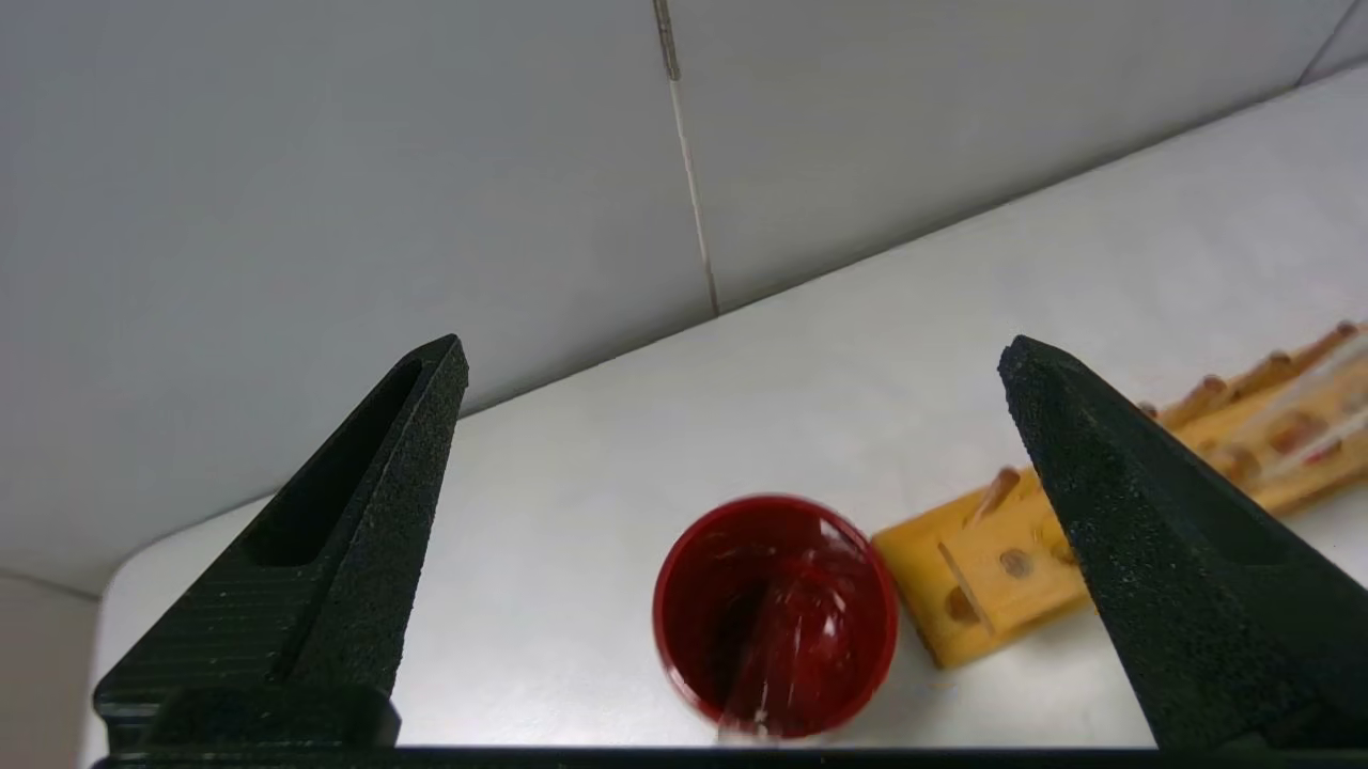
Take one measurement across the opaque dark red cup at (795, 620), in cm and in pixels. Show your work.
True size ≈ 8.2 cm
Edge pixels: (653, 592), (896, 640)
Size in pixels = √((896 - 653)² + (640 - 592)²) = 248 px
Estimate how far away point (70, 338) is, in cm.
28.1
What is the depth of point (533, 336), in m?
0.38
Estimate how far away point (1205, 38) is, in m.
0.37
